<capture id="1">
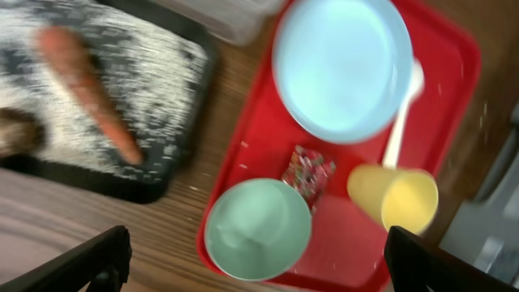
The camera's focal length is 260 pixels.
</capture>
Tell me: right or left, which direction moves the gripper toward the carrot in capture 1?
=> Left.
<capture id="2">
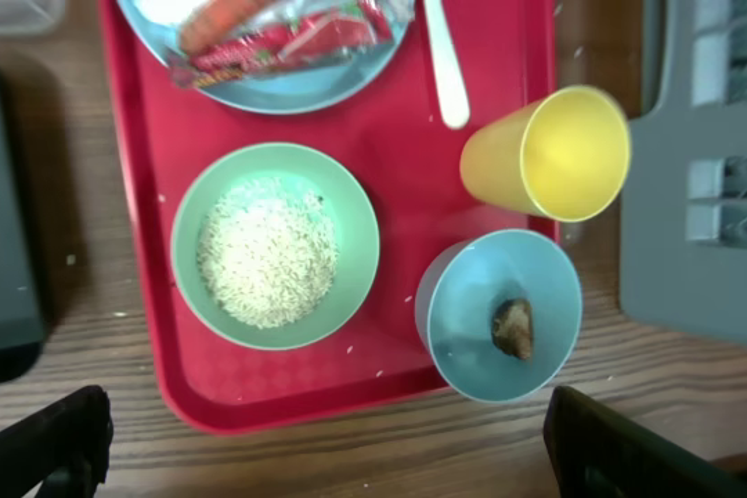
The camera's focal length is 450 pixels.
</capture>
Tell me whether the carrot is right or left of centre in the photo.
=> Left.
